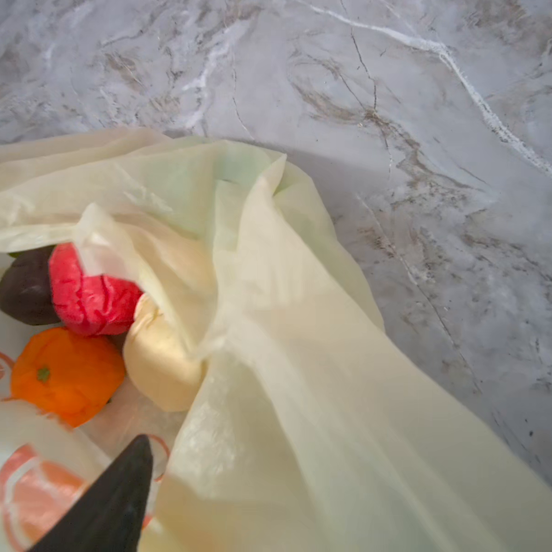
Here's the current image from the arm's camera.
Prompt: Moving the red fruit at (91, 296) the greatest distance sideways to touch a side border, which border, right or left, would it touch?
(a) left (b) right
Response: (b) right

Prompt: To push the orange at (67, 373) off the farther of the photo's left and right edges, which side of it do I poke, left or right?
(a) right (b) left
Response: (b) left

